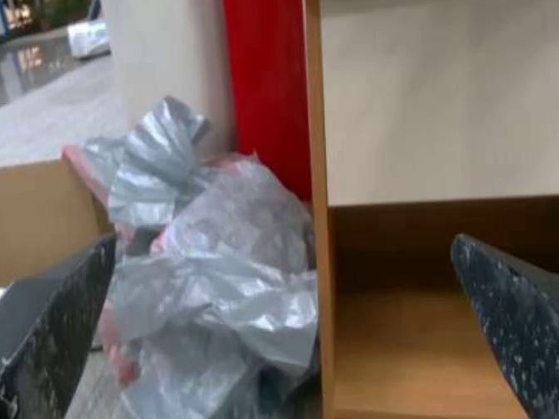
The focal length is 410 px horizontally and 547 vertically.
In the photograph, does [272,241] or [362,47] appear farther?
[272,241]

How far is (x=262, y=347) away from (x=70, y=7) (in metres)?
5.61

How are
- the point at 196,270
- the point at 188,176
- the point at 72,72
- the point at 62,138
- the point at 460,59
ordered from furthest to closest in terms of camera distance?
1. the point at 72,72
2. the point at 62,138
3. the point at 188,176
4. the point at 196,270
5. the point at 460,59

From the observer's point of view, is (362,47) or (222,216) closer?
(362,47)

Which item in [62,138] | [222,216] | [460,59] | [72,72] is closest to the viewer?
[460,59]

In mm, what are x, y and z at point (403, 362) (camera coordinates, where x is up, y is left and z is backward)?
(-148, -158, -528)

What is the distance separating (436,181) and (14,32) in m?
6.28

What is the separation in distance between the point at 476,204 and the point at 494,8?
40.7cm

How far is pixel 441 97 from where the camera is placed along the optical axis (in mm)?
354

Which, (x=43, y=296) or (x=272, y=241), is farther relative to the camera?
(x=272, y=241)

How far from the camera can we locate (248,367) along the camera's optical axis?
0.52 m

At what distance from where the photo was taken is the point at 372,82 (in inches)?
14.14

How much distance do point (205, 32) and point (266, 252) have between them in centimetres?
52.7

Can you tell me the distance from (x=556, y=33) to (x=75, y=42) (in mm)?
4158

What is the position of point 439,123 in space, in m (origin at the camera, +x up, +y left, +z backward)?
(0.054, -0.135, -0.362)

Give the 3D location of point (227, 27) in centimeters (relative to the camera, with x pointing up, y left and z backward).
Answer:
(27.1, 10.4, -81.7)

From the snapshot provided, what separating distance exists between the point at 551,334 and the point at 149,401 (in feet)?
1.63

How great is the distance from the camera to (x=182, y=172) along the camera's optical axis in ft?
2.50

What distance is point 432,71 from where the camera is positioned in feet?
1.14

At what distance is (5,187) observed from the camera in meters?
0.77

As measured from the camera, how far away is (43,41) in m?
4.87

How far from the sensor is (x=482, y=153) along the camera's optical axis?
36.5 centimetres

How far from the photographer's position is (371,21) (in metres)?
0.34
